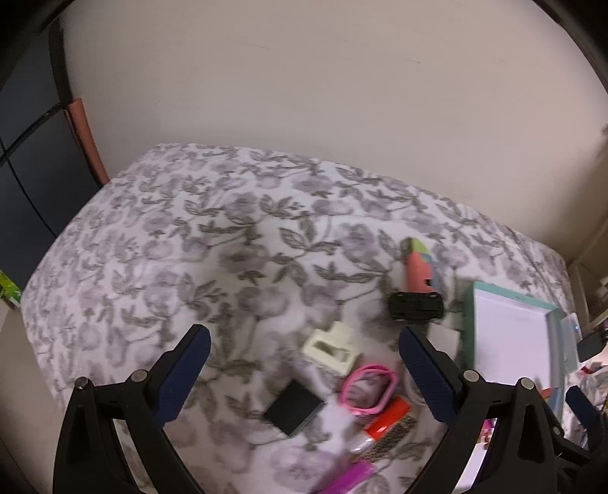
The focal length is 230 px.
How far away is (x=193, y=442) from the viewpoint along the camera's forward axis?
178mm

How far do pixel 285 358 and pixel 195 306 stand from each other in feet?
0.445

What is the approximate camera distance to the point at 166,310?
274 millimetres

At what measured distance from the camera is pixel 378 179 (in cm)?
43.0

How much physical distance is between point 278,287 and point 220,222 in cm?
16.2

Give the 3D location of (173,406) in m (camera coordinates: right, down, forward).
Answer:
(-0.049, 0.055, 0.066)

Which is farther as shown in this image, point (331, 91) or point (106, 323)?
point (331, 91)

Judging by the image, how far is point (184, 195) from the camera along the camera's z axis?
420 mm

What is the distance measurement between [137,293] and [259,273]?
197 millimetres

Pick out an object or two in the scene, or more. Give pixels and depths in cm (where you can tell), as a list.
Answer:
- pink band (369, 388)
- black square (295, 407): 18.8 cm
- black toy car (416, 306): 25.0 cm

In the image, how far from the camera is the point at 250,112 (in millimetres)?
467

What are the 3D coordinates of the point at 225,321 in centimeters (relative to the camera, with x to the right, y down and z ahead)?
(-9.4, 7.4, 26.8)

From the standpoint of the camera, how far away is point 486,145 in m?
0.303

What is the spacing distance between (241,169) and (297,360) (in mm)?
400

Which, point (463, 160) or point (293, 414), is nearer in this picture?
point (293, 414)

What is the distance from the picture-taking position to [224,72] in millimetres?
403

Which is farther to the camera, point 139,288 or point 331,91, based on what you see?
point 331,91

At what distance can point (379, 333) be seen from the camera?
25.6cm
